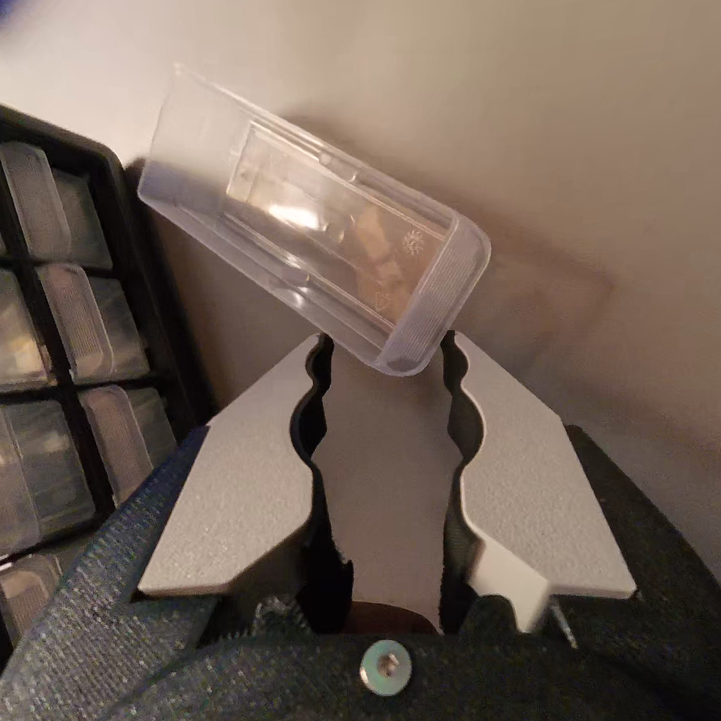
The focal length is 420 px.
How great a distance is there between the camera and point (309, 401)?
103mm

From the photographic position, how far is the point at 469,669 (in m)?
0.047

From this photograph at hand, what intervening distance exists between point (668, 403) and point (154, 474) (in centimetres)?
15.7

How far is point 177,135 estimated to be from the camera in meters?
0.223

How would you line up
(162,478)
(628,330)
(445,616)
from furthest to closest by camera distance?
(445,616) → (628,330) → (162,478)

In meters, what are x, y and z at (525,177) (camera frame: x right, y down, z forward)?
(0.062, -0.067, 0.156)

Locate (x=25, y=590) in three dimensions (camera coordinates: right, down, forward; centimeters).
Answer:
(-11.6, 8.1, 14.8)

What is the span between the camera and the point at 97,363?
0.199 metres

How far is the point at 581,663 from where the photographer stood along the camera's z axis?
47 millimetres

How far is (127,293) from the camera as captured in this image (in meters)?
0.238

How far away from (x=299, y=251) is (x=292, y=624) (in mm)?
167

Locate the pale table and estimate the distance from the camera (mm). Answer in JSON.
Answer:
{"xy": [615, 77], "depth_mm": 141}

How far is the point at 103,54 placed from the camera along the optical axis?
0.262m

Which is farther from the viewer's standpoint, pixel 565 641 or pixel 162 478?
pixel 162 478

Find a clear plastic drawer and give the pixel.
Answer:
(318, 222)

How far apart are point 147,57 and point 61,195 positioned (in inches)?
3.57

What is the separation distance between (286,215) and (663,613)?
0.193 metres

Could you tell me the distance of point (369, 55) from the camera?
0.600 ft

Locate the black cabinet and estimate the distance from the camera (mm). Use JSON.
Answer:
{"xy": [127, 222], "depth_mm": 237}
